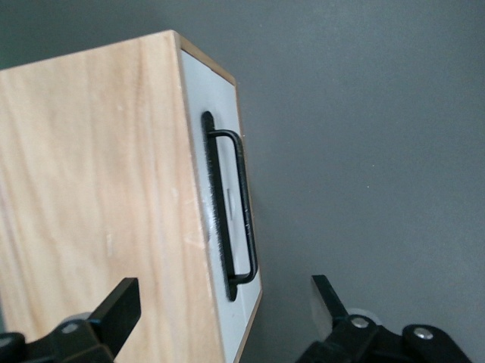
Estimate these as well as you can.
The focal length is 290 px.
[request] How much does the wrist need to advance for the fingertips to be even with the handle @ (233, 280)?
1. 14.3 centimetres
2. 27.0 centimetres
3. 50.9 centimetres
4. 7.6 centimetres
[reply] 1. 14.3 centimetres
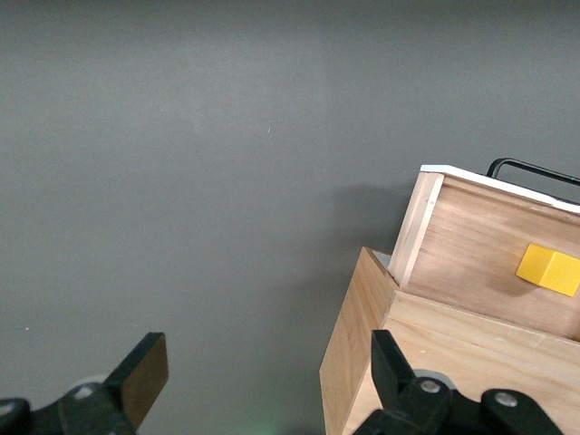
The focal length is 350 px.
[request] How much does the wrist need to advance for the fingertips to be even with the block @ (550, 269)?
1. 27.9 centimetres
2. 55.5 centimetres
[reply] 1. 27.9 centimetres
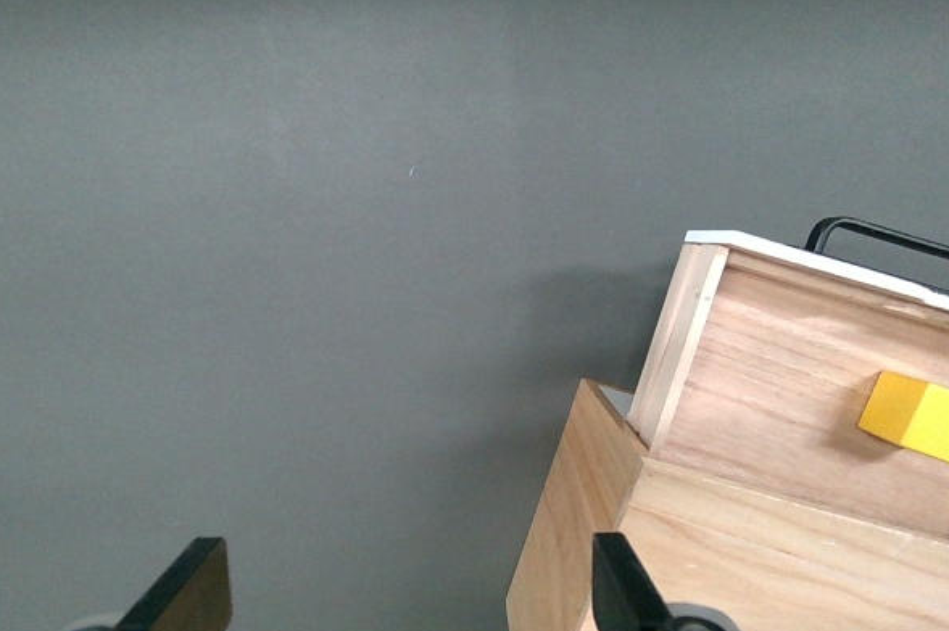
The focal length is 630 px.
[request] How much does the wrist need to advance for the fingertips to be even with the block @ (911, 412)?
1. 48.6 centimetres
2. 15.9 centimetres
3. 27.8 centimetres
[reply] 3. 27.8 centimetres
